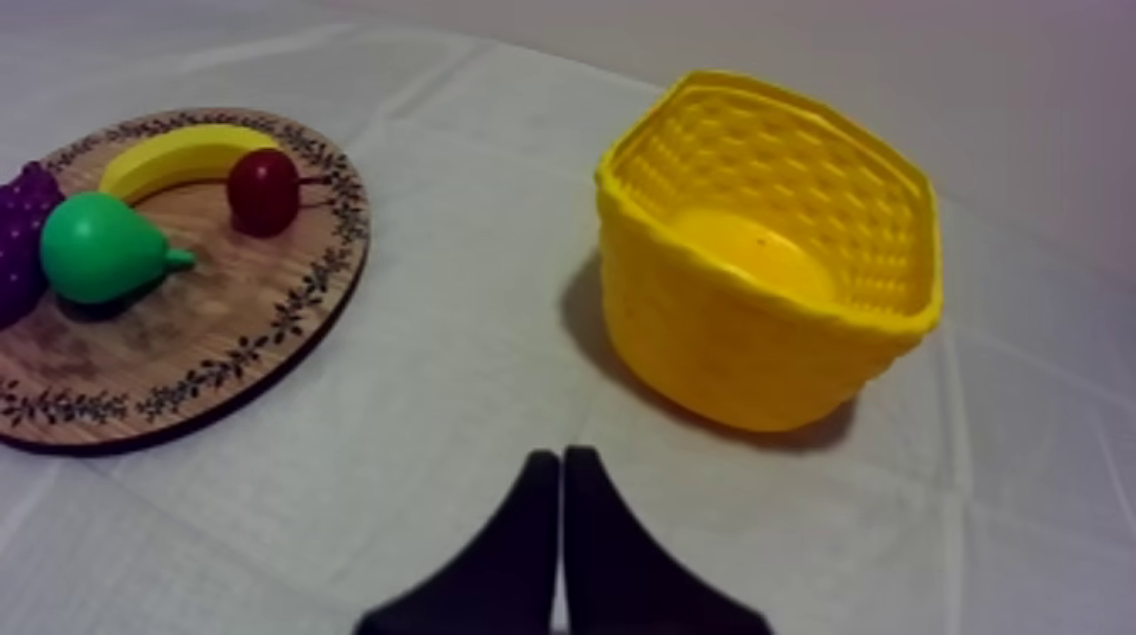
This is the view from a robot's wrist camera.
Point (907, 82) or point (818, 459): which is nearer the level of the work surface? Point (818, 459)
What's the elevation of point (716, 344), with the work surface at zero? 6.3 cm
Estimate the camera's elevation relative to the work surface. 26.4 cm
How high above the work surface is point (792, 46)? 8.1 cm
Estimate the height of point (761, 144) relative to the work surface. 6.5 cm
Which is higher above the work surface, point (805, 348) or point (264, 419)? Point (805, 348)
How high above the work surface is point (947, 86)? 10.8 cm
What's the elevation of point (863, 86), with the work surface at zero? 7.1 cm
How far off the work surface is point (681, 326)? 6.2 cm
